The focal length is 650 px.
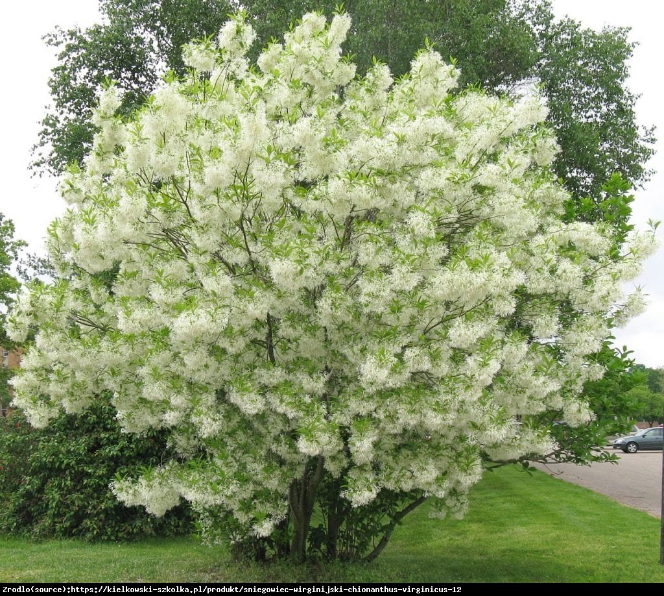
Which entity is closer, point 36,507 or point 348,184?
point 348,184

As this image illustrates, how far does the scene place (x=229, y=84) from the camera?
7.70 m

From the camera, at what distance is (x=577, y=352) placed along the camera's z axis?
6.71 metres

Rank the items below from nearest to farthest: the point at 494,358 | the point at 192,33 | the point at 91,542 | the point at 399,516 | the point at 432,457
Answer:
the point at 494,358 < the point at 432,457 < the point at 399,516 < the point at 91,542 < the point at 192,33

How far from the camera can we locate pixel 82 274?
833 centimetres

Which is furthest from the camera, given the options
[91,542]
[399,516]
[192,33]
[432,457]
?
[192,33]

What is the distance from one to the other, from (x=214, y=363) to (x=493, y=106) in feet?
13.1

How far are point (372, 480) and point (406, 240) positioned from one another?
2.39 meters

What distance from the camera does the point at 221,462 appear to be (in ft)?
21.8

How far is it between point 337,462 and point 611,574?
453cm

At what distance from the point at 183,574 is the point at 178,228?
458 cm

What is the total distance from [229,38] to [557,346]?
206 inches

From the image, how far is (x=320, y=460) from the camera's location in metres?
7.17

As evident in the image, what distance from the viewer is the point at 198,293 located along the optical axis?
6461 mm

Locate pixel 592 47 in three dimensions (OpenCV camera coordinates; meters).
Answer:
(7.22, -6.93, 18.08)

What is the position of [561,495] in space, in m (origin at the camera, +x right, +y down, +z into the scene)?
(5.36, 4.61, 15.26)

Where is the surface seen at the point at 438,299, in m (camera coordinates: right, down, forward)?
(0.98, 0.01, 6.00)

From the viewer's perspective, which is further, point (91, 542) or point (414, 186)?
point (91, 542)

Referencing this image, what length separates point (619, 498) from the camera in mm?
15086

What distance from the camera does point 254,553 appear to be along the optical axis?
8.63 metres

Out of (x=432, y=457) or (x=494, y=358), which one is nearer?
(x=494, y=358)

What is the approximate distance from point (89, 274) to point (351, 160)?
390 centimetres

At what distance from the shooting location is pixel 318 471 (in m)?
7.28
